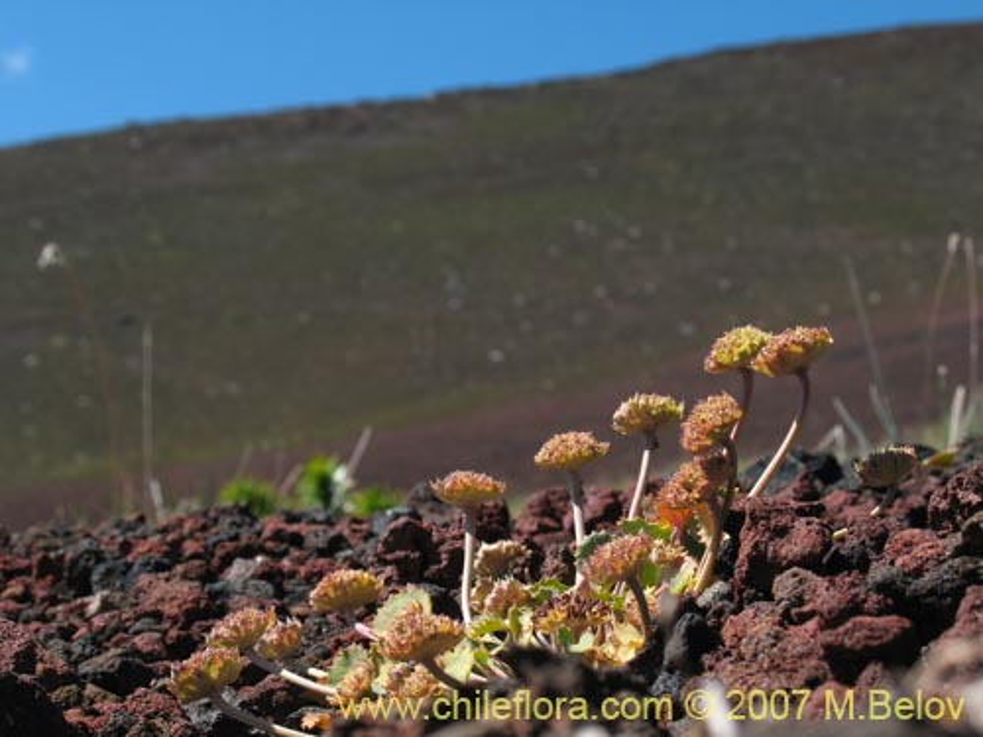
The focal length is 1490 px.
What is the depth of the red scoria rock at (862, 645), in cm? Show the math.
Edge pixels: (824, 659), (915, 630)
True span ~ 7.8 cm
Span in the image = sqrt((915 - 824)**2 + (659 - 630)**2) = 96 px
Depth = focal length * true span / span in the image = 1490 * 7.8 / 96 = 121.1 cm
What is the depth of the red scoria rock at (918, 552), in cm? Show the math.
Edge pixels: (883, 551), (947, 551)
True span ~ 6.3 cm
Span in the image = 947 - 883 = 64 px
Depth = focal length * true span / span in the image = 1490 * 6.3 / 64 = 146.7 cm
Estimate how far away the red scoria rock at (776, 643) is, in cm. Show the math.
Edge pixels: (707, 663), (828, 663)
True span ~ 10.4 cm
Span in the image = 828 - 707 = 121 px
Depth = focal length * true span / span in the image = 1490 * 10.4 / 121 = 128.1 cm
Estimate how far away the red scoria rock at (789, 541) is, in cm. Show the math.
Edge pixels: (738, 545), (832, 545)
True span ~ 9.6 cm
Span in the image = 832 - 738 = 94 px
Depth = focal length * true span / span in the image = 1490 * 9.6 / 94 = 152.2 cm
